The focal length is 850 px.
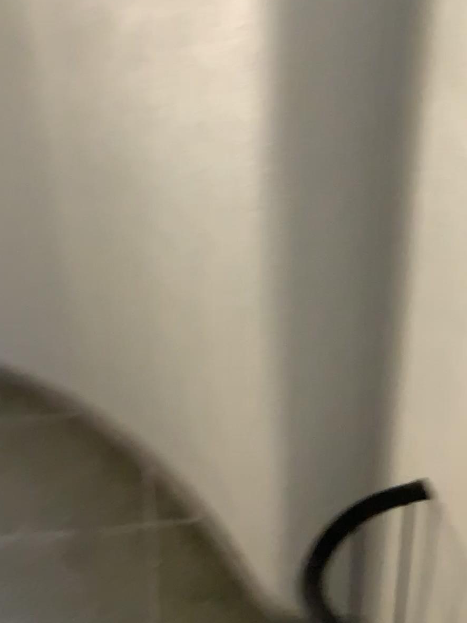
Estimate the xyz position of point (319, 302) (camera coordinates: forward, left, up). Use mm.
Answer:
(2185, -220, 24)

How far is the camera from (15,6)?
2810 mm

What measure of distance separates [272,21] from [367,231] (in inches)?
21.6

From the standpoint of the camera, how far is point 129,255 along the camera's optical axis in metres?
2.92

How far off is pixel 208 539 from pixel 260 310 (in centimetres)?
112

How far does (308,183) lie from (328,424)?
2.33 ft

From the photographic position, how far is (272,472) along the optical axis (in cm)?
251

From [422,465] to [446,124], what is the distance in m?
0.78

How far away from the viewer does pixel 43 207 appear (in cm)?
322

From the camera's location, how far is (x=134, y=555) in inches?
118

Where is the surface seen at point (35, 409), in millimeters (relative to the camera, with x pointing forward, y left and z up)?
(3738, 875, -431)

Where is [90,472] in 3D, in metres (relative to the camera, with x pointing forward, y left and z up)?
(3.39, 0.57, -0.64)

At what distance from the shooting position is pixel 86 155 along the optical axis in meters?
2.89

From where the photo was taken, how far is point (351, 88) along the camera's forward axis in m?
1.88

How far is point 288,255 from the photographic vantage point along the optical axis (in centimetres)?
215

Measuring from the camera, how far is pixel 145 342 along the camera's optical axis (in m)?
3.05
